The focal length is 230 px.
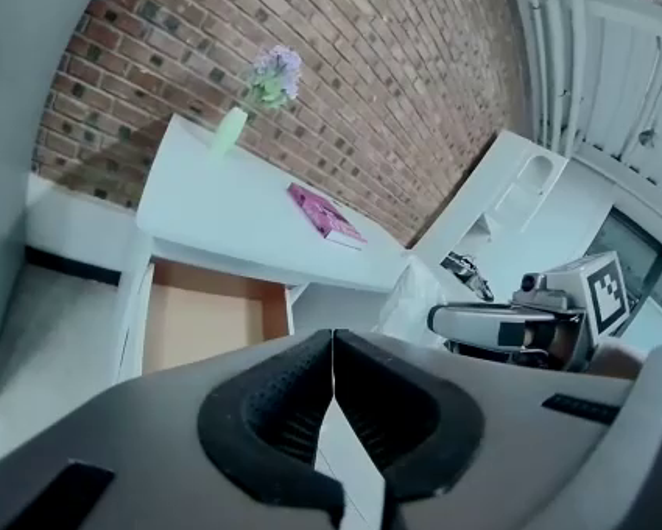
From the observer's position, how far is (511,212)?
144.1 cm

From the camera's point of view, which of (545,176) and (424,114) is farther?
(545,176)

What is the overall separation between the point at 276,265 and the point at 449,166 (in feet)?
5.469

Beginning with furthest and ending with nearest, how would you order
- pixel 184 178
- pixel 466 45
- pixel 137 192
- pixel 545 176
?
1. pixel 545 176
2. pixel 466 45
3. pixel 137 192
4. pixel 184 178

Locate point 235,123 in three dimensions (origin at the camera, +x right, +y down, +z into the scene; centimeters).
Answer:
(-24.7, -35.2, 50.2)

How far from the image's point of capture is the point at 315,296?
1.185 m

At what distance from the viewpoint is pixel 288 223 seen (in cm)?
50.7

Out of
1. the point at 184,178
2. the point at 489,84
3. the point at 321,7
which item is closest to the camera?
the point at 184,178

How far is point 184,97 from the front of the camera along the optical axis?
552 mm

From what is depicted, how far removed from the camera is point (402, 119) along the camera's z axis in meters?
1.030

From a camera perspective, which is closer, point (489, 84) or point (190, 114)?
point (190, 114)

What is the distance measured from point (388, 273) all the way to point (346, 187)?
0.635 meters

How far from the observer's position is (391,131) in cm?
105.5

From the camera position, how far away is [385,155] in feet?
3.777

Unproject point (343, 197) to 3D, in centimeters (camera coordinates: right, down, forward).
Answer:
(6.7, -36.2, 121.7)

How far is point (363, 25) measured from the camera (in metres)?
0.612

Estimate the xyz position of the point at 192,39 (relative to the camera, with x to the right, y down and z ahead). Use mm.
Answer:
(-426, -648, 436)

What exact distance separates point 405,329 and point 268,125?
0.860 m

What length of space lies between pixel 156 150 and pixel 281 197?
0.495 meters

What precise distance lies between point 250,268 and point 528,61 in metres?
2.620

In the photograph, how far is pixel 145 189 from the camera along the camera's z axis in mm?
249

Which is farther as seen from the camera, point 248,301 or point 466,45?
point 466,45

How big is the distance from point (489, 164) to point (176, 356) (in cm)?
213.8
